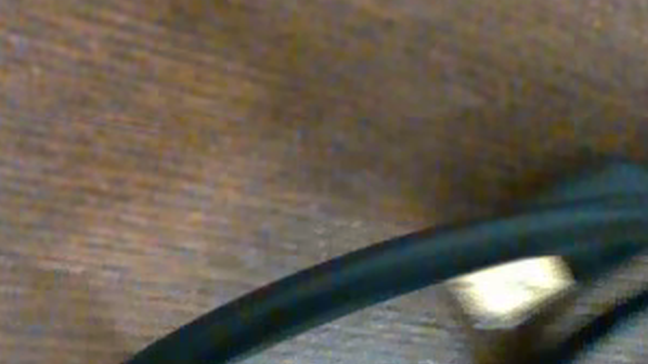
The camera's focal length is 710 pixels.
(1) Need depth of the spot at pixel (137, 128) from the camera.
Solution: 8.9 centimeters
(2) Give the depth of the spot at pixel (386, 217) relative to the camera.
Solution: 9.7 centimeters
(3) Can you tell how far the spot at pixel (339, 152) is from the camera?
Solution: 9.4 centimeters
(4) please estimate depth for the spot at pixel (172, 291)
Solution: 9.4 centimeters
(5) What depth does the camera see the spot at pixel (280, 150) at?
Solution: 9.2 centimeters
